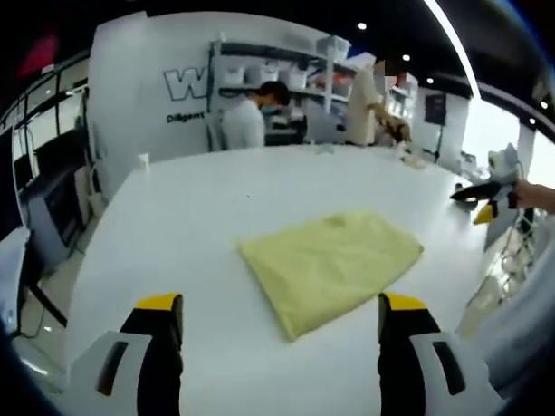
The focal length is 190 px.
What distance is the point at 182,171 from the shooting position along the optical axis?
77.7cm

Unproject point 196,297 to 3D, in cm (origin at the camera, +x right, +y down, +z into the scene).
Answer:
(-13.3, 14.5, 26.8)

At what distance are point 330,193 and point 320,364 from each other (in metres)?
0.53

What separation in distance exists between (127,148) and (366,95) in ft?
9.23

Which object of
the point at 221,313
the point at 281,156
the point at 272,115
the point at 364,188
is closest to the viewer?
the point at 221,313

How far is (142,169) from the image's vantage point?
32.53 inches

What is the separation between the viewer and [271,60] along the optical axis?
7.202 ft

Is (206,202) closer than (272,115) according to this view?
Yes

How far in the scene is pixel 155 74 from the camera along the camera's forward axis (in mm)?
1639

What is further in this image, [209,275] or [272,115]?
[272,115]

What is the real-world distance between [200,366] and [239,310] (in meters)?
0.11

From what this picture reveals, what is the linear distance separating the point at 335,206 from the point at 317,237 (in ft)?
0.59

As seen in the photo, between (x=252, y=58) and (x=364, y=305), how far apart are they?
293.9 cm

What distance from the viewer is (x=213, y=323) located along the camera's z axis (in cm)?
23.3

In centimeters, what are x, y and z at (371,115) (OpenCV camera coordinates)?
(84.3, -83.8, 144.0)

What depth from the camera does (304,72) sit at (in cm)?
209.5

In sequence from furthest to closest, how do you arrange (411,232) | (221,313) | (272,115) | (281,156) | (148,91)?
(272,115) → (148,91) → (281,156) → (411,232) → (221,313)

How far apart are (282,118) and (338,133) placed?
84.1cm

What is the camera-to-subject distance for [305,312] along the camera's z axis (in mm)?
260

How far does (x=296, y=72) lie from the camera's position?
2050 millimetres

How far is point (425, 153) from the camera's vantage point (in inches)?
66.15

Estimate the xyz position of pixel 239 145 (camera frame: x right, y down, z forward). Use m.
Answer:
(-0.272, -0.448, 1.311)

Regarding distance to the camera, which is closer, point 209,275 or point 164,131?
point 209,275
